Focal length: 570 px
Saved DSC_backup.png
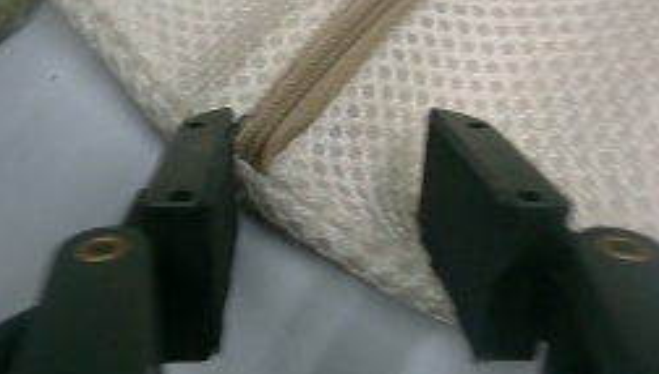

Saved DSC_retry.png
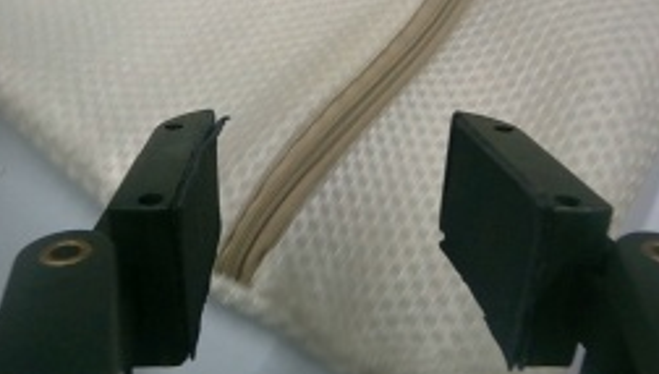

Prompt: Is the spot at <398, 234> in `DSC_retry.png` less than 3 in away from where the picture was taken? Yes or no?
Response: no

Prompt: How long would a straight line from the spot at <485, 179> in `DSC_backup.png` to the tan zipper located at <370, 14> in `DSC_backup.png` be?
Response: around 1.9 in

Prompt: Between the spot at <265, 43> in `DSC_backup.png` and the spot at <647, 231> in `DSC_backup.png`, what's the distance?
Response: around 3.0 in

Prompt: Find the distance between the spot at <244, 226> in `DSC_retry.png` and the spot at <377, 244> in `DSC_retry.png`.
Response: around 1.3 in

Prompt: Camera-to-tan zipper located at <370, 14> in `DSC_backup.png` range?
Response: around 4.3 in

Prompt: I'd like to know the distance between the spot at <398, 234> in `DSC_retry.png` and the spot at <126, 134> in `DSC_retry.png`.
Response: around 3.0 in

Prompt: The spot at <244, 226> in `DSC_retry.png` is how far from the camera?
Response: around 5.2 in

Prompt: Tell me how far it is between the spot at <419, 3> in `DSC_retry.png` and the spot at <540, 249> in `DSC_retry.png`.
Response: around 4.4 in

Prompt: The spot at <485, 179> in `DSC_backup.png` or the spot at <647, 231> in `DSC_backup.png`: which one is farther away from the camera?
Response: the spot at <647, 231> in `DSC_backup.png`

